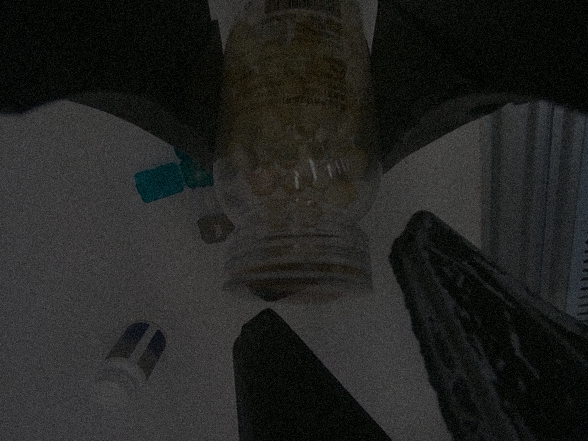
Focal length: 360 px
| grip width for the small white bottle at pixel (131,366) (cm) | 5 |
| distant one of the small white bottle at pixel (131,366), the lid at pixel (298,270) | small white bottle |
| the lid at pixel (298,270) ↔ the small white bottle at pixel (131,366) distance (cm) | 36 |
